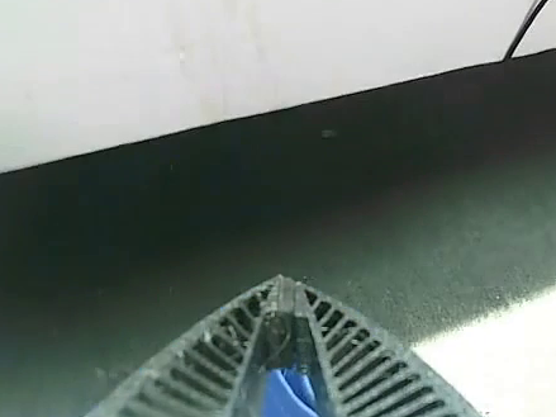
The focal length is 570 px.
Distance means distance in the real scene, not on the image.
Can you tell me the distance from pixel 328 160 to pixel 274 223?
5.1 centimetres

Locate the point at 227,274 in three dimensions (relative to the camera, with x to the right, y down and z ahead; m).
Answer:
(-0.024, 0.031, 0.275)

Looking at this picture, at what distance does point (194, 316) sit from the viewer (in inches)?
10.41

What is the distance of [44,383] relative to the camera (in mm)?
248

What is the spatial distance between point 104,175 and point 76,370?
0.10m

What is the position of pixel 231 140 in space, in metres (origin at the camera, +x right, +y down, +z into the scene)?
(-0.026, -0.038, 0.322)

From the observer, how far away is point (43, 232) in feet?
0.94

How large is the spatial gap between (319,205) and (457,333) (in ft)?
0.30

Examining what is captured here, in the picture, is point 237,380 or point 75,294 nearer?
point 237,380

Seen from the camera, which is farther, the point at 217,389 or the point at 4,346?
the point at 4,346

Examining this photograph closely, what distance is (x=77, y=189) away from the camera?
0.30 metres

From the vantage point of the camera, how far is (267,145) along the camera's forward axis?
1.050 feet

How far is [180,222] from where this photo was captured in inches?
11.48

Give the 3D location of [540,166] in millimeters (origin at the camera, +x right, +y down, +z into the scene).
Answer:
(144, -23, 309)

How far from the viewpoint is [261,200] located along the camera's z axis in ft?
0.98

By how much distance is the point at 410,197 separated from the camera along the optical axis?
0.30m

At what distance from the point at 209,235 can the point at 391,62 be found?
0.15 metres

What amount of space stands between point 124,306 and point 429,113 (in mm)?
198

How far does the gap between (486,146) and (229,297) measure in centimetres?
16.7

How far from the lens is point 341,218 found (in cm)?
29.1

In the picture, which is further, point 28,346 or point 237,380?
point 28,346
